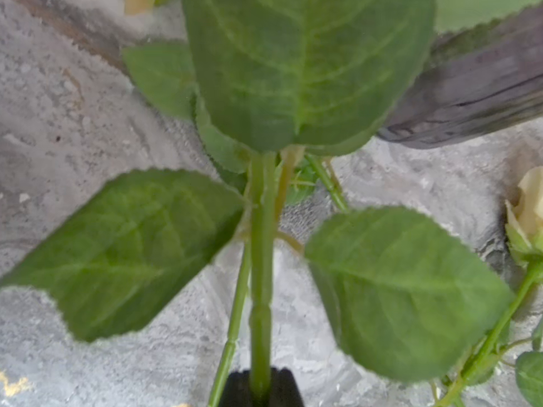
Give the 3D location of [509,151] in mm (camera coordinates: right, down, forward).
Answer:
(166, -35, 266)

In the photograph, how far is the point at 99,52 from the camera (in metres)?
0.150

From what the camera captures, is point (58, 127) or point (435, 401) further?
point (435, 401)

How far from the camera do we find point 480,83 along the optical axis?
0.490ft

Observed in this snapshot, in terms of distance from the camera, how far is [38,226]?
0.474 ft

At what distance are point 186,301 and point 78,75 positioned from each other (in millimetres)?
102

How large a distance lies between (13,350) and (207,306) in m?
0.076

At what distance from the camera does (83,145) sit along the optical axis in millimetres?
150

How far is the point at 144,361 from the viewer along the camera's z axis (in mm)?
165

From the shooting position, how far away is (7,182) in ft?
0.456

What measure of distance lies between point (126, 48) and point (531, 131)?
27.9cm

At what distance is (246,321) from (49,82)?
13.0cm

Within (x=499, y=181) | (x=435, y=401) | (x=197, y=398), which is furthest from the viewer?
(x=499, y=181)

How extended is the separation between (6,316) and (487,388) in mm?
283

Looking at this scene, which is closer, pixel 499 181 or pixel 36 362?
pixel 36 362

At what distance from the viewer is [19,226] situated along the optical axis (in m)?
0.142

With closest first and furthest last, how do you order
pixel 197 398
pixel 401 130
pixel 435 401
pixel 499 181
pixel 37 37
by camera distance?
pixel 37 37 < pixel 197 398 < pixel 401 130 < pixel 435 401 < pixel 499 181

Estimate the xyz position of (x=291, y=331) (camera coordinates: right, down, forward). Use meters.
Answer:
(0.009, 0.060, 0.197)

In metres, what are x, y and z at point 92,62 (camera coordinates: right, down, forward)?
(-0.075, -0.055, 0.149)

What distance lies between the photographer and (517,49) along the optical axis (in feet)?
0.430

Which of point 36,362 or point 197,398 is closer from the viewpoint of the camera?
point 36,362

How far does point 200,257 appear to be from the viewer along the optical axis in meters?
0.071

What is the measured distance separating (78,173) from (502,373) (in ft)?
0.959
